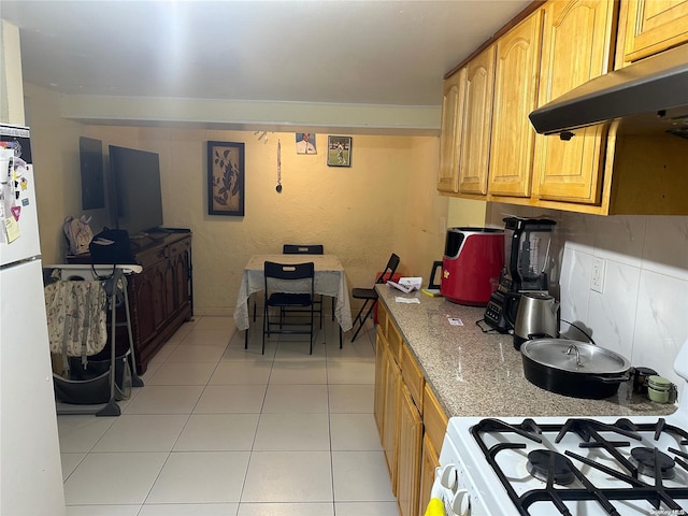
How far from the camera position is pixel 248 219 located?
17.5ft

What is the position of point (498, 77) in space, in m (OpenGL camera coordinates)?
(0.62, 0.72, -1.87)

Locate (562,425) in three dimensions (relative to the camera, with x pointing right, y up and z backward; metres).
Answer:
(0.56, -0.43, -1.19)

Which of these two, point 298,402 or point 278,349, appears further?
point 278,349

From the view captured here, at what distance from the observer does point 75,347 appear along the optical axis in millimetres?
2916

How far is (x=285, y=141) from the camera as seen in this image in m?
5.18

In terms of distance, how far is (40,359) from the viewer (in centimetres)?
184

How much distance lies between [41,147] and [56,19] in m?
1.61

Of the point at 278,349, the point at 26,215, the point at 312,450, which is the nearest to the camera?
the point at 26,215

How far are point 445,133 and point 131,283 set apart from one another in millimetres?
2488

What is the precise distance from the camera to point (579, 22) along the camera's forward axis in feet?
4.28

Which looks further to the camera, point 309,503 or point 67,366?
point 67,366

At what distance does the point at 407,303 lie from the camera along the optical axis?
2443mm

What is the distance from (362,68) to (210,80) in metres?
0.92

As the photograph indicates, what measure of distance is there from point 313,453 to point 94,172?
9.29 feet

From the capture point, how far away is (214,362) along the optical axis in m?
3.98

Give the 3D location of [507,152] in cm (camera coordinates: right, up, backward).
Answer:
(63, 40, -178)

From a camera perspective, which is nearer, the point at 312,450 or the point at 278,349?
the point at 312,450

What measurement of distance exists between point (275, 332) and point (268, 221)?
4.92 ft

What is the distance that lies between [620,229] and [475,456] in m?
1.03

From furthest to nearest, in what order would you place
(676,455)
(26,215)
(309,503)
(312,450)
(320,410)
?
(320,410), (312,450), (309,503), (26,215), (676,455)

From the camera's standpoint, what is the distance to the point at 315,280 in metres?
4.36

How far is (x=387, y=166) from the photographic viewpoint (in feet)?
17.4
